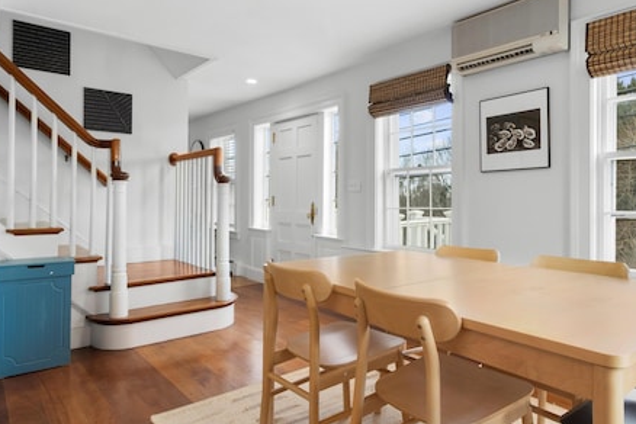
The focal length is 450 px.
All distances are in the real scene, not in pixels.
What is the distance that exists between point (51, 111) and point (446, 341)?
3529 mm

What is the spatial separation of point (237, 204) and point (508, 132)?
14.6ft

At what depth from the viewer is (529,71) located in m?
2.92

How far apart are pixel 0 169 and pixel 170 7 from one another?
2013mm

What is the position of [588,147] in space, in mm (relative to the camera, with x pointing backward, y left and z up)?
(-2593, -1685, 401)

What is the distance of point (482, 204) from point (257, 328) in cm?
218

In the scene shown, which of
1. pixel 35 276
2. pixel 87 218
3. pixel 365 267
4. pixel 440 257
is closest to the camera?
pixel 365 267

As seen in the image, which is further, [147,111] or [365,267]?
[147,111]

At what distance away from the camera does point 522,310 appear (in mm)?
1238

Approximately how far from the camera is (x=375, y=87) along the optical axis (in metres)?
4.13

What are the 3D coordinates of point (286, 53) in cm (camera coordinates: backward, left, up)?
(-419, 27, 147)

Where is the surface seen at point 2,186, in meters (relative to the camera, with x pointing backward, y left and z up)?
(-4.04, 2.54, 0.21)

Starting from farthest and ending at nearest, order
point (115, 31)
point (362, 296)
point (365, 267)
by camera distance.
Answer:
point (115, 31) → point (365, 267) → point (362, 296)

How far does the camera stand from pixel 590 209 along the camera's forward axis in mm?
2594

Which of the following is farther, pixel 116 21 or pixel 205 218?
pixel 205 218

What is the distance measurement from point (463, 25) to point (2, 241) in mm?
3547

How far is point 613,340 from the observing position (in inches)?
37.6

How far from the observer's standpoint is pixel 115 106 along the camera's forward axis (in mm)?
4719

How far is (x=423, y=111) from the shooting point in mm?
3900

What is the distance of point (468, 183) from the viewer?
3368 mm

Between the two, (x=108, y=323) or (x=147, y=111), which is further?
(x=147, y=111)

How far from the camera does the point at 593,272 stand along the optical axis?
1.83 m

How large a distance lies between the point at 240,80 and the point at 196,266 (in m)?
2.14
